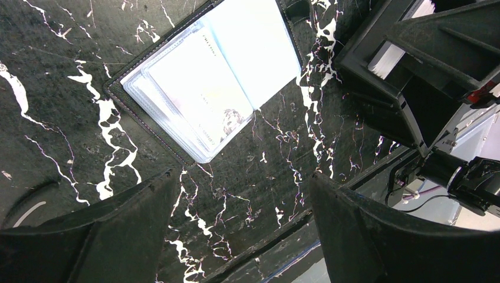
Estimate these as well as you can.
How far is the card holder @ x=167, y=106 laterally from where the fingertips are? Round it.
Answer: 6 cm to the left
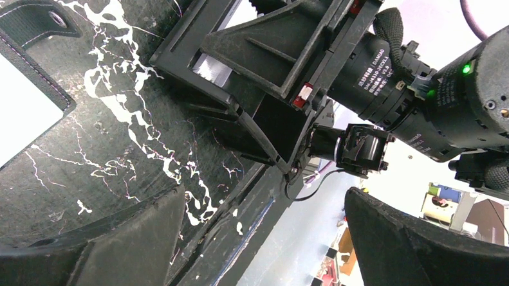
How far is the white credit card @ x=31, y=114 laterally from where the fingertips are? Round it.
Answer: 14 cm to the left
